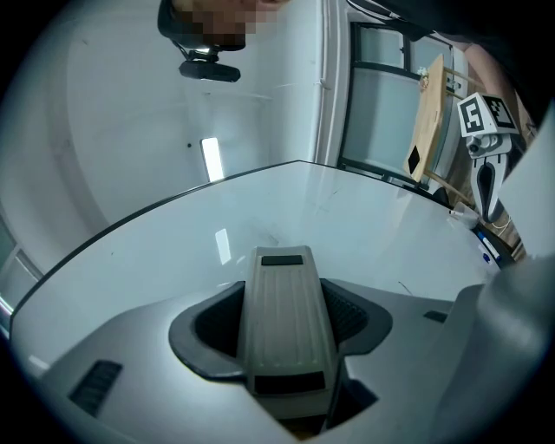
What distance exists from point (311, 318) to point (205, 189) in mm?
328

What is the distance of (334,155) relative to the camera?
2.057 metres

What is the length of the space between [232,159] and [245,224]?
224.8 centimetres

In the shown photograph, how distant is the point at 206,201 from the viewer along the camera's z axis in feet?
0.784

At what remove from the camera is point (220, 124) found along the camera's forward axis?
5.252ft

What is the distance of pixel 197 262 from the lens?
12.5cm

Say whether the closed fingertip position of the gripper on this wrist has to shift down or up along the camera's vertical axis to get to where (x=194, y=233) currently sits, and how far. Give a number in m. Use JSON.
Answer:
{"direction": "up", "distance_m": 0.034}

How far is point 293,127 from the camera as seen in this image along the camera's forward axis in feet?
6.264

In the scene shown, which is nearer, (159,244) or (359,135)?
(159,244)

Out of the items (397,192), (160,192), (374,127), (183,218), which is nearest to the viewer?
(183,218)

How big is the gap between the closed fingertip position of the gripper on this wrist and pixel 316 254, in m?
0.053

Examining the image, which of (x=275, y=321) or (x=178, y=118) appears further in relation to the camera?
(x=178, y=118)

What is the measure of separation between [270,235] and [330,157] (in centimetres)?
239.0

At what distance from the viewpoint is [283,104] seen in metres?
1.757

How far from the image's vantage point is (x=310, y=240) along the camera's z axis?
0.166 meters

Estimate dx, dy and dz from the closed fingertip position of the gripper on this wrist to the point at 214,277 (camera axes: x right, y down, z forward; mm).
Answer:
(-71, 3, 4)

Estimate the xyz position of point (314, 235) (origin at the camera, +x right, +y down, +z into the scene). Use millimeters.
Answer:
(48, 21, 176)

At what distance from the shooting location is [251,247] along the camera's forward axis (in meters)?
0.150

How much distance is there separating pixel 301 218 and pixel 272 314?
0.499ft

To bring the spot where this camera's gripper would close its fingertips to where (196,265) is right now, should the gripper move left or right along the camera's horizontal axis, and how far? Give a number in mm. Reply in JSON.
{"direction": "left", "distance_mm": 97}

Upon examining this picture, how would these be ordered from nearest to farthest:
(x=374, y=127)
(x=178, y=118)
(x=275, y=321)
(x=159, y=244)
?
(x=275, y=321) < (x=159, y=244) < (x=178, y=118) < (x=374, y=127)

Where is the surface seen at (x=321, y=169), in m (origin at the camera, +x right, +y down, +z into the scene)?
(0.184, -0.224, 0.543)

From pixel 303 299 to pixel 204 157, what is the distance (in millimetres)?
1606

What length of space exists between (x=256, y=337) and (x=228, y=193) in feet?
0.866

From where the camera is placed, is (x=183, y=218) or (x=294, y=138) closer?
(x=183, y=218)

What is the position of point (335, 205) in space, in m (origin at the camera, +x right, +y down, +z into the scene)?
(0.114, -0.029, 0.254)

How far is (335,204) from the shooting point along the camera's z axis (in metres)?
0.261
